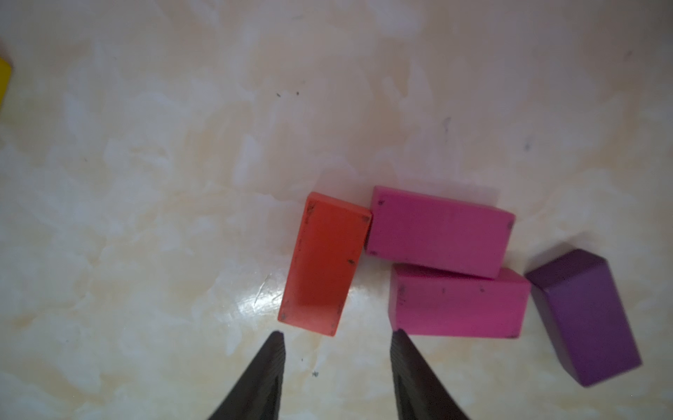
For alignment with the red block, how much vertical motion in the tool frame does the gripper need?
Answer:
0.8in up
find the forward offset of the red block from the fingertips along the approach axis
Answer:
0.8in
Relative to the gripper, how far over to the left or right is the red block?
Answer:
0.2in to the left
